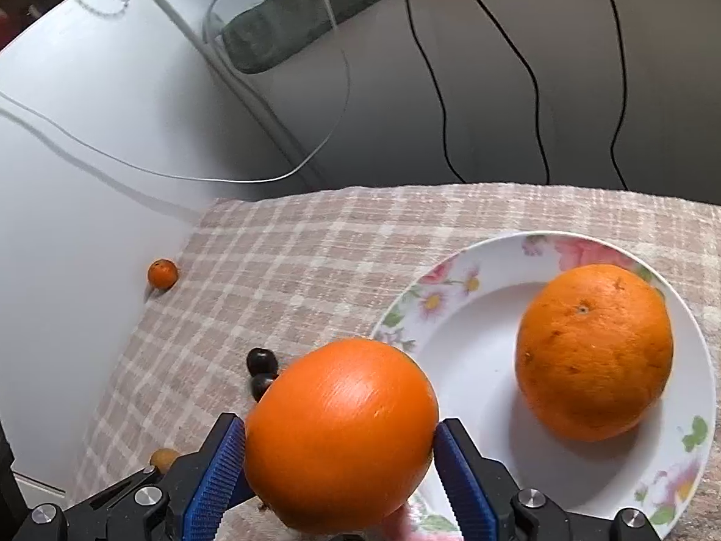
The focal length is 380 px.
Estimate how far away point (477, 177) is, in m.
0.411
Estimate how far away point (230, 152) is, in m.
0.499
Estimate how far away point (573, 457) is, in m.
0.140
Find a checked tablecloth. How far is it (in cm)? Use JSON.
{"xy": [309, 235], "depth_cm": 33.2}
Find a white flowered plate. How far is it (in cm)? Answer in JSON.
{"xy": [462, 333], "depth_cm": 19.6}
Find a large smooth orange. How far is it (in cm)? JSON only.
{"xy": [341, 435], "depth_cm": 10.0}
